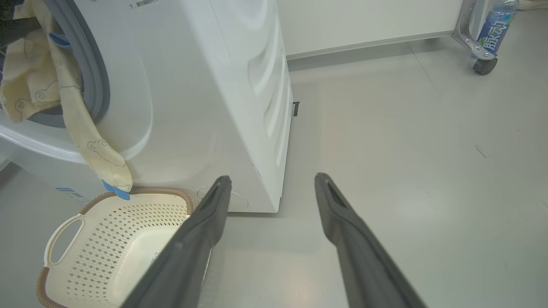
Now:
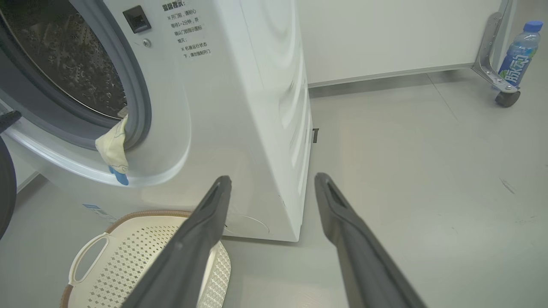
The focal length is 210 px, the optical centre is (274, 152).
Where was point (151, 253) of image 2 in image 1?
[132, 233]
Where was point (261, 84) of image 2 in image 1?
[224, 43]
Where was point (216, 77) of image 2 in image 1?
[168, 31]
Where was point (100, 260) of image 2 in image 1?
[77, 241]
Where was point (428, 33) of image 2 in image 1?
out of view
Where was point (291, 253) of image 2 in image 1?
[272, 224]
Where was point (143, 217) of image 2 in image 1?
[118, 197]
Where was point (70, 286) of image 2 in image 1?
[46, 269]
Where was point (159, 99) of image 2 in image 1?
[113, 63]
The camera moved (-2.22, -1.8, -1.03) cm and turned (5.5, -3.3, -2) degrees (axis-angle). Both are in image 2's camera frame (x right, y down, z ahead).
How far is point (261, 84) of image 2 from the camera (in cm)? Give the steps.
In image 1: (224, 43)
Lens distortion: small
With the camera's turn undone = (224, 43) rotated by (-5.5, 3.3, 2) degrees = (242, 67)
Disparity in x = 242 - 261 = -19 px
Pixels from centre = 242 - 274 = -32 px
Depth = (focal length × move right - pixels from centre × move ahead) / disparity = (210 × (-2.22) - (-32) × (-1.03)) / (-19) = (-466.2 - 32.96) / (-19) = -499.16 / (-19) = 26.3 cm
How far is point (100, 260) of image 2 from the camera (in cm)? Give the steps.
In image 1: (77, 241)
Lens distortion: too large to triangulate
Depth ≈ 43.1 cm
